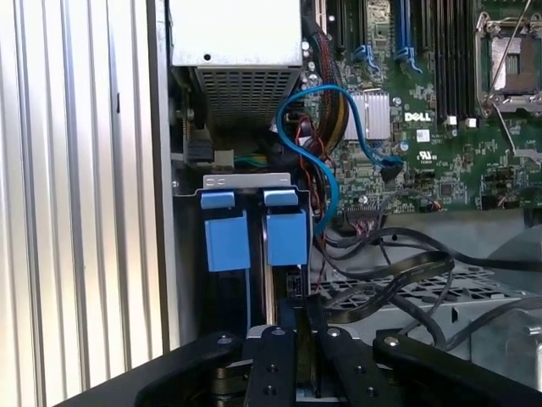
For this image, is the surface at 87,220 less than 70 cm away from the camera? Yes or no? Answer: yes
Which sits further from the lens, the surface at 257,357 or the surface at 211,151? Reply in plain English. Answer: Of the surface at 211,151 and the surface at 257,357, the more remote from the camera is the surface at 211,151.
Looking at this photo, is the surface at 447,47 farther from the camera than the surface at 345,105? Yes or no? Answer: yes
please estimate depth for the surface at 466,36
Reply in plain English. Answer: In this image, the depth of the surface at 466,36 is roughly 32.2 cm.
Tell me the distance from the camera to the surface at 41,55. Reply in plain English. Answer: From the lens, the surface at 41,55 is about 29.7 cm away.
